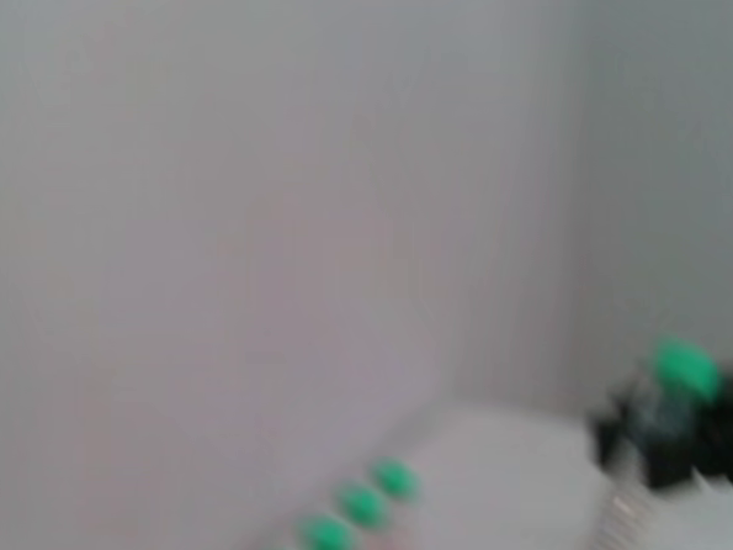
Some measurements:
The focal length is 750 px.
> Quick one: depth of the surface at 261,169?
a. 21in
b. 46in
a
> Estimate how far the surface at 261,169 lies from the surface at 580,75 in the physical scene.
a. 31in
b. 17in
a
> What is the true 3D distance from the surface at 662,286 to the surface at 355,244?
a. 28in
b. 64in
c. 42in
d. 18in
a
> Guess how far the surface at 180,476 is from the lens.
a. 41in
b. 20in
b
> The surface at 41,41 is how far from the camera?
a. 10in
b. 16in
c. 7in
b
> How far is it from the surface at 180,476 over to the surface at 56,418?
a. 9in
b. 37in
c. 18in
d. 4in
d
